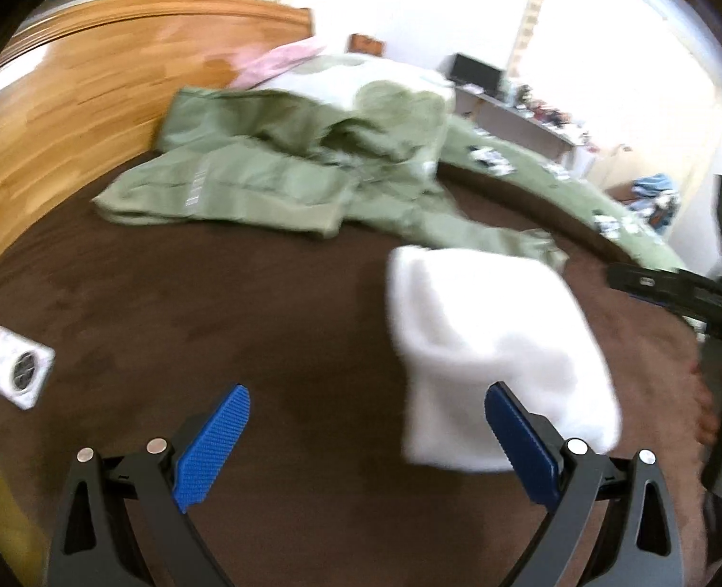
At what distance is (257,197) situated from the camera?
398 millimetres

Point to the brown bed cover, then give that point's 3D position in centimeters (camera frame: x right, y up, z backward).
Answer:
[219,296], at (-15.7, -0.3, -29.9)

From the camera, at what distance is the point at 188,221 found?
378 millimetres

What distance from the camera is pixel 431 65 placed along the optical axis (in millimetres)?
1589

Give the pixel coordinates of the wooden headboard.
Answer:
[89,96]

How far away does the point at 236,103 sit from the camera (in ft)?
1.785

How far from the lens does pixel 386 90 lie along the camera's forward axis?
1.884ft

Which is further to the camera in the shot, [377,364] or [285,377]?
[377,364]

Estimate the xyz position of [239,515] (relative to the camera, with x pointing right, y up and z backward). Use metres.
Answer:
(-0.090, -0.161, -0.156)

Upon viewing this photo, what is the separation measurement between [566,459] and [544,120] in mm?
2099

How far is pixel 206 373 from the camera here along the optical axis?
0.235 m

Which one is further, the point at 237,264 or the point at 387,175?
the point at 387,175

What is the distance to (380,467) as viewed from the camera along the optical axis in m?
0.210

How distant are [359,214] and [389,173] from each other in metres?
0.180

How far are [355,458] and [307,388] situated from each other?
0.249ft

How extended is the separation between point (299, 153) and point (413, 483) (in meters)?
0.552

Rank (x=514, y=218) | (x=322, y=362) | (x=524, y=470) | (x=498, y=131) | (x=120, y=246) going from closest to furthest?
(x=524, y=470)
(x=322, y=362)
(x=120, y=246)
(x=514, y=218)
(x=498, y=131)

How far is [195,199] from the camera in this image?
1.223 feet

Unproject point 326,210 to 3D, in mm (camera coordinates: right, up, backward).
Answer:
(-51, 122, -418)
